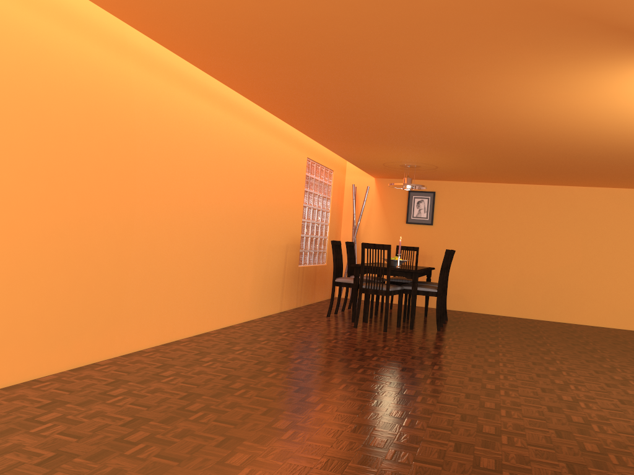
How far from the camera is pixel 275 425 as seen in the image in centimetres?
231

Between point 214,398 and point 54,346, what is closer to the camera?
point 214,398

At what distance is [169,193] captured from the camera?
3.68m

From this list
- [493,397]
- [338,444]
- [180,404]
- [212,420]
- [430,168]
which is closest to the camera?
[338,444]

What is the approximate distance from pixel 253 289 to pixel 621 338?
157 inches

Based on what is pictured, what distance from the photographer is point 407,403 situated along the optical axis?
2792mm

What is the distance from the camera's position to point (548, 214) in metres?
6.96

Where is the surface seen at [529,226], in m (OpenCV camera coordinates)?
(2.72, -0.15, 7.02)

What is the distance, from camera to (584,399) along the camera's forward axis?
10.4 ft

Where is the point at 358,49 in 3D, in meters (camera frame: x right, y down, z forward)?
(0.20, -0.90, 2.61)

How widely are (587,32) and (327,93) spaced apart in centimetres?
160

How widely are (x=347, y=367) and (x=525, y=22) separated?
223cm

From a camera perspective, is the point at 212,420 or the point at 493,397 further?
the point at 493,397

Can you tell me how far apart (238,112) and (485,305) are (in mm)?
4323

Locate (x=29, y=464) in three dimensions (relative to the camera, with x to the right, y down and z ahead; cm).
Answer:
(-92, 73, 177)

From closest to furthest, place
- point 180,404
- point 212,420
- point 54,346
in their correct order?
point 212,420 → point 180,404 → point 54,346

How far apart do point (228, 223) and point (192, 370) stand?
5.46ft

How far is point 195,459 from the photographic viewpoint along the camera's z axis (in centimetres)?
191

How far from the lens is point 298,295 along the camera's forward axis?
627 cm

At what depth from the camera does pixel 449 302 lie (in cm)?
731

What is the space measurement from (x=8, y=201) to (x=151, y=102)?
1.22m

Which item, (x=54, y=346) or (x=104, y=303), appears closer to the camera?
(x=54, y=346)

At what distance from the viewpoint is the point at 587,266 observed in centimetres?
681
